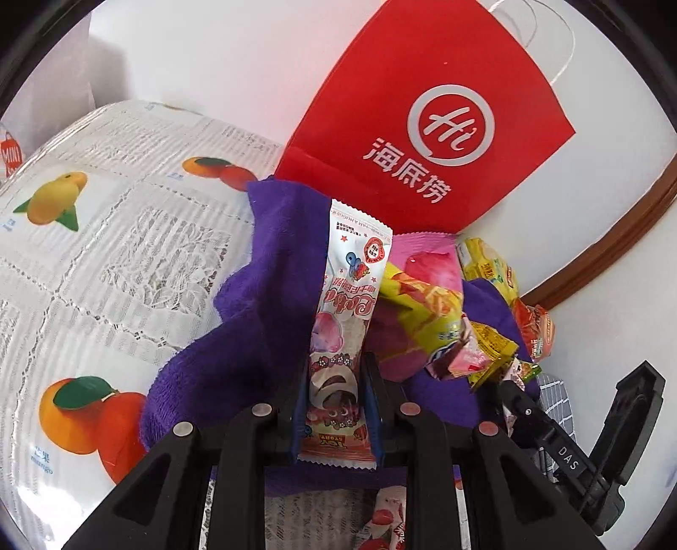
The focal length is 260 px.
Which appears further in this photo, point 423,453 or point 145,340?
point 145,340

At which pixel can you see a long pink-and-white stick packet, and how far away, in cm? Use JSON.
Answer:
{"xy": [345, 309], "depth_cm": 10.9}

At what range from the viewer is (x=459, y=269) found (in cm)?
16.3

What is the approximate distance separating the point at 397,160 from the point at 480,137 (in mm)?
86

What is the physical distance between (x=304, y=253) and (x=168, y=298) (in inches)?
4.19

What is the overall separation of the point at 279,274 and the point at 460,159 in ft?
0.66

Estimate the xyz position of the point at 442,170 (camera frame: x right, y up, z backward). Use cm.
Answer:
(10.6, 12.1, -21.8)

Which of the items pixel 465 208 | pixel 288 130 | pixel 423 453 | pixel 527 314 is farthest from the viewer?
pixel 527 314

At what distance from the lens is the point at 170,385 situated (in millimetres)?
78

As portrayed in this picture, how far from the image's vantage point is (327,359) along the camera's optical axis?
104 millimetres

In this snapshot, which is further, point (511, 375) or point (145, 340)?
point (511, 375)

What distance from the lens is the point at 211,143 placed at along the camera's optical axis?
0.782 ft

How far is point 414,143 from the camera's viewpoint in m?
0.20

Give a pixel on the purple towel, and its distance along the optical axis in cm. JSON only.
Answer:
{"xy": [237, 339], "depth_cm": 9.4}

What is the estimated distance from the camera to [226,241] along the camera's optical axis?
0.18m

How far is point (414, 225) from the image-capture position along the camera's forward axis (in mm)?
283

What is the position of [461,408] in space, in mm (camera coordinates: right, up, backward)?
(123, -111, -211)

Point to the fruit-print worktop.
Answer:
[106,237]

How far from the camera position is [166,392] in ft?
0.26

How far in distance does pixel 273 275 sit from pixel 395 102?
0.568 feet
